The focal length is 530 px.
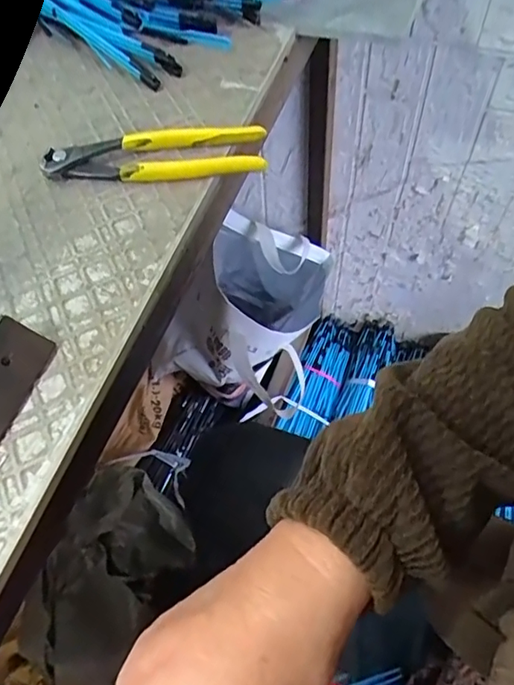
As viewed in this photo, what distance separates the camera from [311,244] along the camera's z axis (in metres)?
0.994

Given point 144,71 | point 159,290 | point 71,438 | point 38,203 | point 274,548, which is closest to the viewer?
point 274,548

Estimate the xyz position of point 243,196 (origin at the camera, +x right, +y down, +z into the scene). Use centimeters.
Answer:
(-2.6, -28.7, 104.9)

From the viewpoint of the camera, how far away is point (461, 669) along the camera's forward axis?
0.957 feet

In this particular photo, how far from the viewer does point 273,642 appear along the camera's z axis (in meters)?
0.191

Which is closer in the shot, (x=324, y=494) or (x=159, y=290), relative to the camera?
(x=324, y=494)

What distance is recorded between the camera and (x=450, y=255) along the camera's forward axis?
94.9 centimetres

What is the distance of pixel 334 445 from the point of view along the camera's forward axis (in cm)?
23.2

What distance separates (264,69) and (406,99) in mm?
408

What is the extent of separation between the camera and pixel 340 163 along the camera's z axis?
0.906 metres

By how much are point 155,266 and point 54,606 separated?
611 mm

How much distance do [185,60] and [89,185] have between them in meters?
0.182

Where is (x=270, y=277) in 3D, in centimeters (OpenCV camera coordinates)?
(2.5, -12.6, 103.1)

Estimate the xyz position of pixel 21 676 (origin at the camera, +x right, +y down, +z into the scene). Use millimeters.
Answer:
(-352, 498, 797)

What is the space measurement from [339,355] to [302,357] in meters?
0.078

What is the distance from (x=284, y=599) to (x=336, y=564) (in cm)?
2.4

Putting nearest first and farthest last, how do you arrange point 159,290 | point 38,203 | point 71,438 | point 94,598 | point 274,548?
point 274,548 < point 71,438 < point 159,290 < point 38,203 < point 94,598

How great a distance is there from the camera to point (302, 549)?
21.7cm

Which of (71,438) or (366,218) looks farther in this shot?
(366,218)

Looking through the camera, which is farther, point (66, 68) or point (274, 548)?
point (66, 68)

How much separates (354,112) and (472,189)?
21.8 centimetres

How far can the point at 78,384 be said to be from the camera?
31.3cm

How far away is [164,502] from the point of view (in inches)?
38.12
